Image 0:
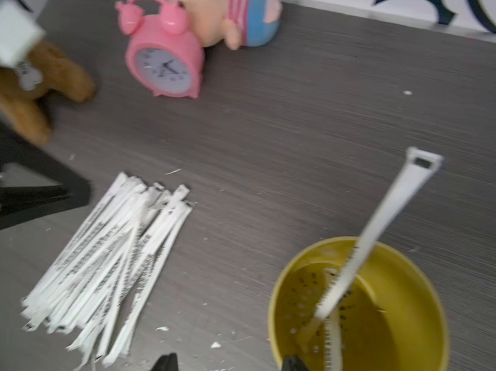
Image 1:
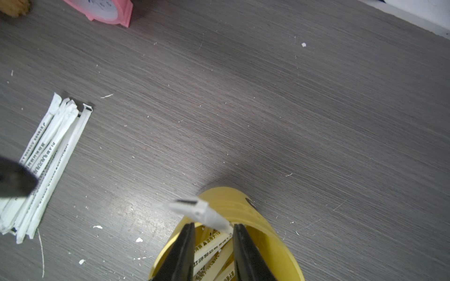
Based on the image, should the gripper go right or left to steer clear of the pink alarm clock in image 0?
right
